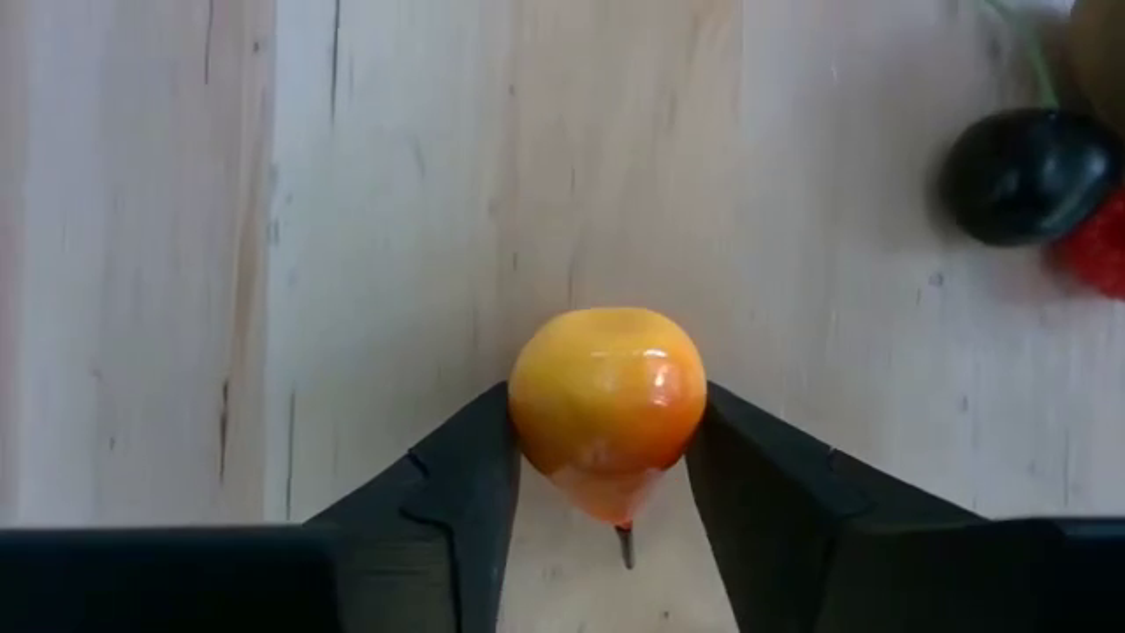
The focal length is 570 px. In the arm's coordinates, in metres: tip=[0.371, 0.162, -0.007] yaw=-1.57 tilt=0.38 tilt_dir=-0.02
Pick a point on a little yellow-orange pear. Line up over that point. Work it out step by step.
Little yellow-orange pear: at (609, 410)
Going straight down, the gripper lands at: (612, 412)
Error right in the picture ~ -0.003 m
Error up in the picture ~ 0.004 m
Picture right, in the arm's axes = (cos(yaw), sin(yaw)) = (cos(-1.57), sin(-1.57)) = (0.001, -1.000)
Picture up, in the arm's axes = (-sin(yaw), cos(yaw)) = (1.000, 0.001)
Move = error right * picture right + error up * picture up = -0.003 * (0.001, -1.000) + 0.004 * (1.000, 0.001) = (0.004, 0.003) m
Target = tip + move = (0.371, 0.162) + (0.004, 0.003) = (0.375, 0.165) m
Length of the move = sqrt(0.004**2 + 0.003**2) = 0.005 m
Lined up to begin with (within 0.02 m)? 0.005 < 0.02, so yes
